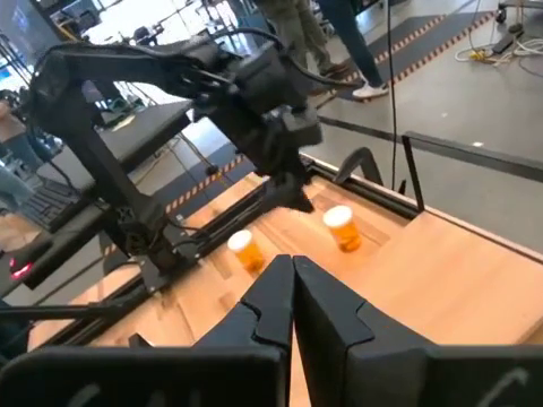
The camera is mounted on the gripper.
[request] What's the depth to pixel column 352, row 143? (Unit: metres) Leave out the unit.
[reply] 2.549
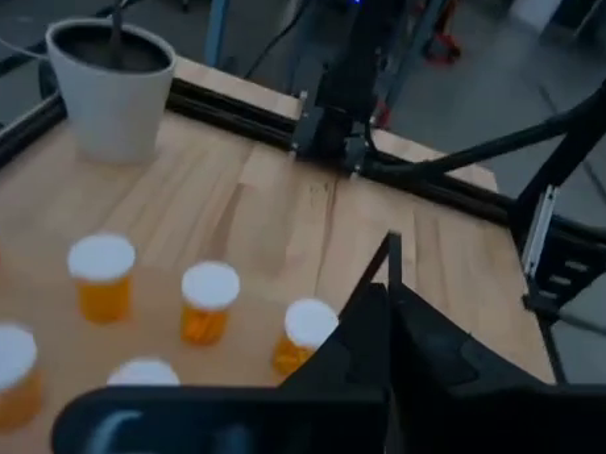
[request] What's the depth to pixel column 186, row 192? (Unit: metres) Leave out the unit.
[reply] 0.589
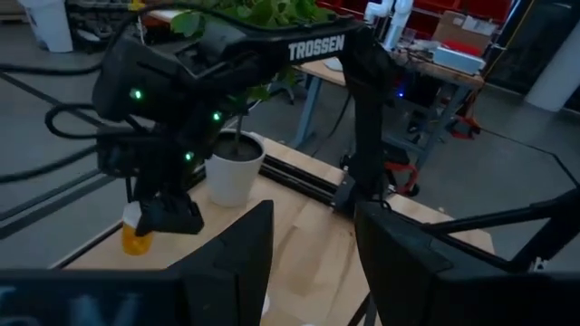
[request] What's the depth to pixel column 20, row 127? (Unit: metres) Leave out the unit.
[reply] 2.044
